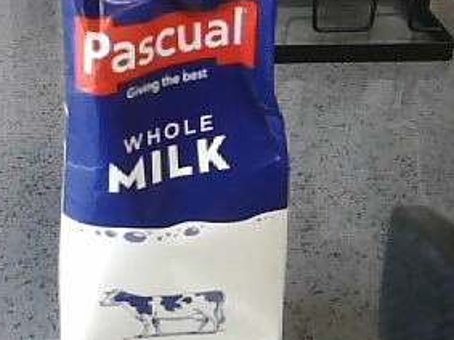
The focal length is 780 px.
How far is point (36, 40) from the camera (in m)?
0.57
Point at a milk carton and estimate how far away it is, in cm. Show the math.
Position in the image: (175, 177)
Opposite edges: (67, 147), (285, 145)
Apparent span = √((285 - 67)² + (147 - 145)²) = 218 px
Physical span ≈ 6.3 cm
Depth = focal length × physical span / apparent span = 780 × 6.3 / 218 = 22.5 cm
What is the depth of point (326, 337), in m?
0.33
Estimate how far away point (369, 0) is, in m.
0.63
